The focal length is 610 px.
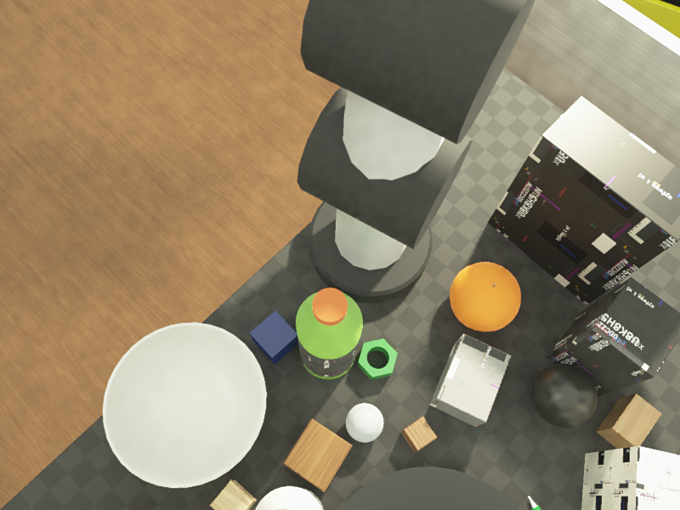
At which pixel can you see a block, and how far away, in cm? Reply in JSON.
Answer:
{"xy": [418, 434], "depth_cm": 63.8}

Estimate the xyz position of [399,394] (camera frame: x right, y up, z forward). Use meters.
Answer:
(0.065, -0.155, 0.677)

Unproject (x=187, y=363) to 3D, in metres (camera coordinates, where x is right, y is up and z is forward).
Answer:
(-0.167, -0.119, 0.671)

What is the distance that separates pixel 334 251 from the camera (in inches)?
27.53

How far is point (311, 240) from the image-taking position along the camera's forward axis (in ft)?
2.313

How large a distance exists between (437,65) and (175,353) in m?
0.438

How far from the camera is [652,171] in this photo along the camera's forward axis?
55.9 cm

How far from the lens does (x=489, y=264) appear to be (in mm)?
670

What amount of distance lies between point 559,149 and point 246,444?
0.416 meters

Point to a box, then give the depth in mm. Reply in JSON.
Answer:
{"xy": [591, 202], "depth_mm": 584}

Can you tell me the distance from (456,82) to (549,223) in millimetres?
339

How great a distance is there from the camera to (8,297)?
5.114ft

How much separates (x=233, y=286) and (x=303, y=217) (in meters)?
0.265

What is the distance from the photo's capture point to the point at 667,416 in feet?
2.219

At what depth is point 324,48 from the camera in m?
0.393

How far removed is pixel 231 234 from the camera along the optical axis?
5.371 ft

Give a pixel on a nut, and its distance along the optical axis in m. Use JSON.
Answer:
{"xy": [383, 348], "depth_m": 0.677}

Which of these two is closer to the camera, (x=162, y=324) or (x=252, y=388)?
(x=252, y=388)

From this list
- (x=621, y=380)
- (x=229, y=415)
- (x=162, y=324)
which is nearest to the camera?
(x=621, y=380)
